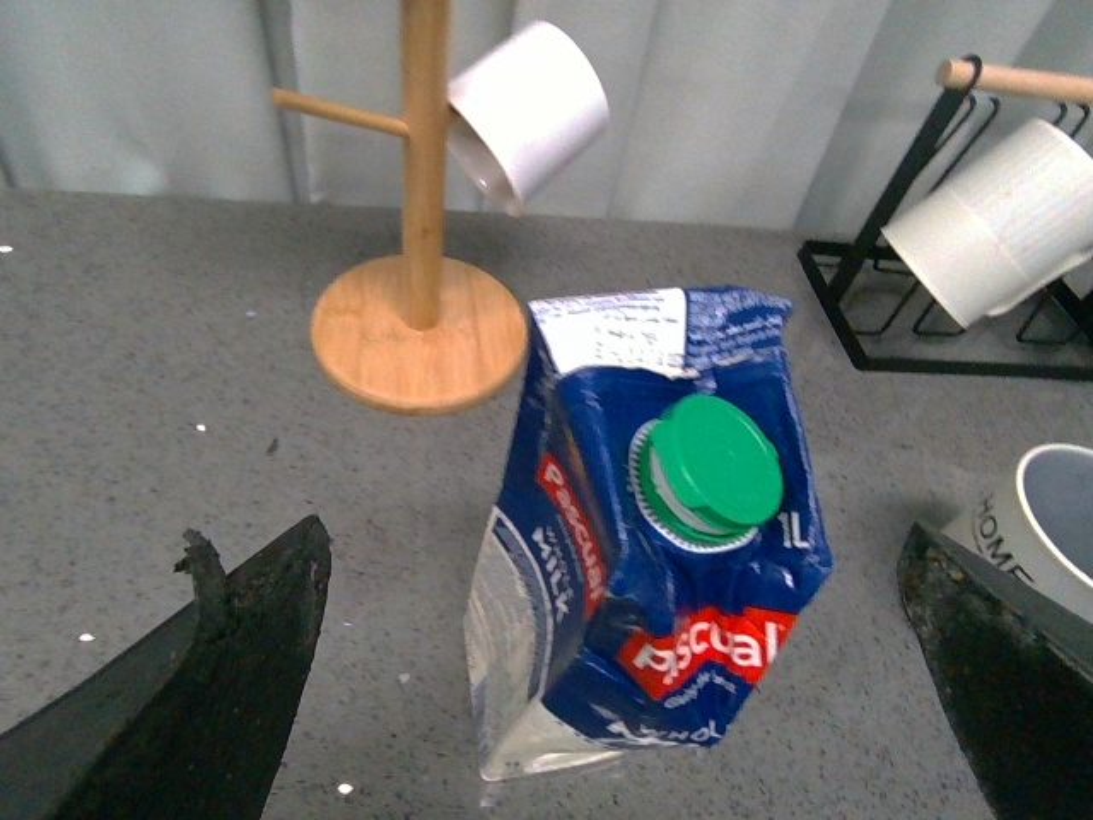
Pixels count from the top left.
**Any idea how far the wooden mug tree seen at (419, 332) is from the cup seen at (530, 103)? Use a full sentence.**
Going straight from the wooden mug tree seen at (419, 332) to the cup seen at (530, 103) covers 14.8 centimetres.

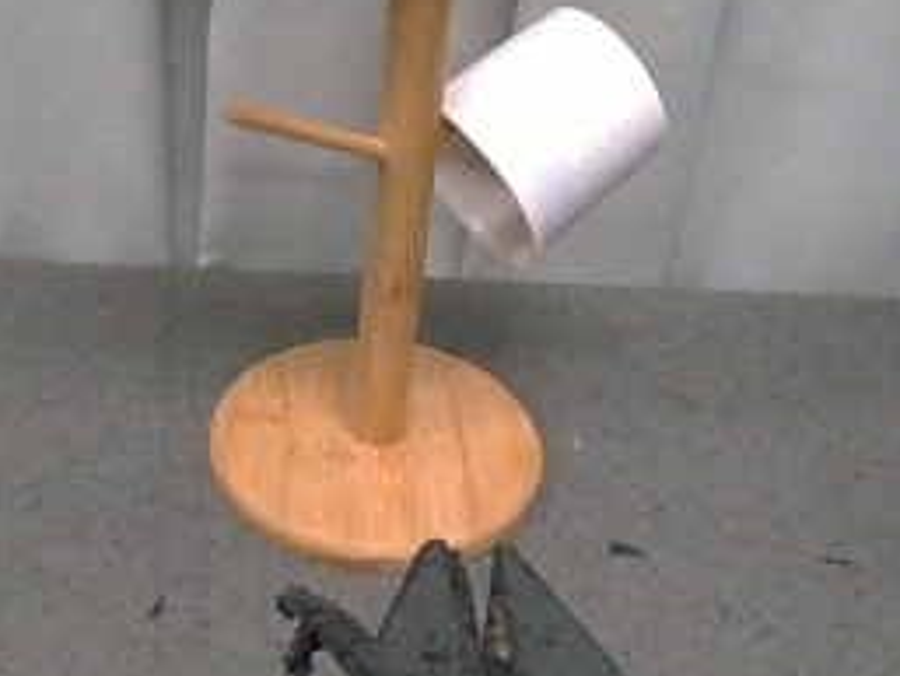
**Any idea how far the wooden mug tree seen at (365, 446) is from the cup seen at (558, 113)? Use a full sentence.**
Going straight from the wooden mug tree seen at (365, 446) to the cup seen at (558, 113) covers 15.0 centimetres.

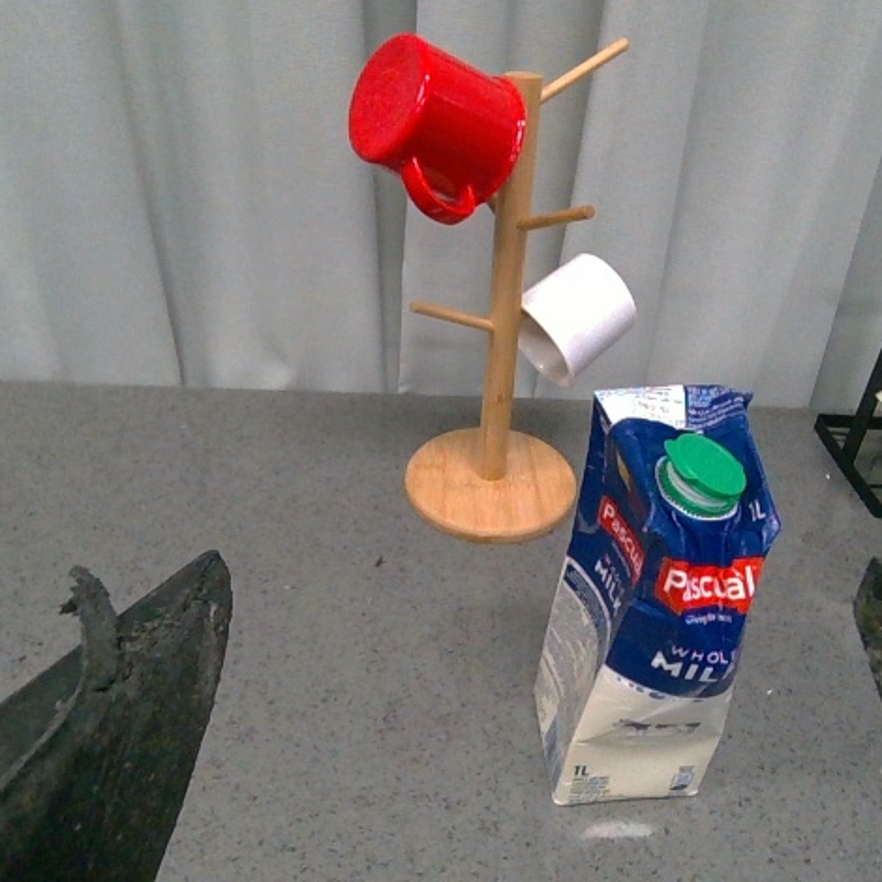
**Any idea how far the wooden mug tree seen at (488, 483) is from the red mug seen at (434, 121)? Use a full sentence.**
Going straight from the wooden mug tree seen at (488, 483) to the red mug seen at (434, 121) covers 27.1 centimetres.

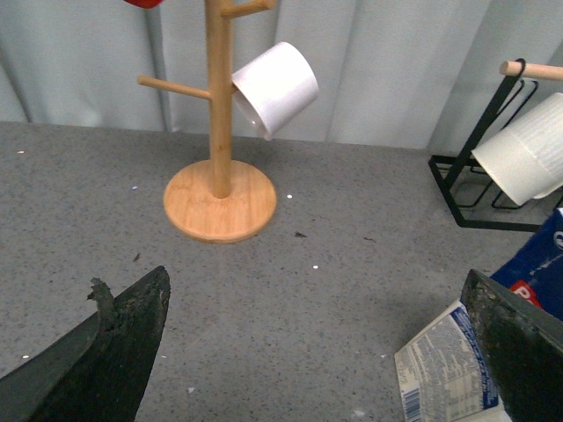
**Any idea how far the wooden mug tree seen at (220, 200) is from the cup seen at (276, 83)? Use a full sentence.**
Going straight from the wooden mug tree seen at (220, 200) to the cup seen at (276, 83) covers 14.9 centimetres.

